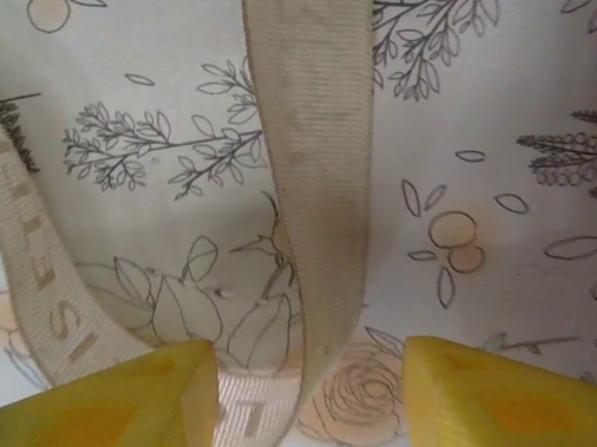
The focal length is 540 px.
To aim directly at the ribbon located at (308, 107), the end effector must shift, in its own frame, up.
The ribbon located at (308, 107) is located 0.05 meters from the end effector's fingertips.
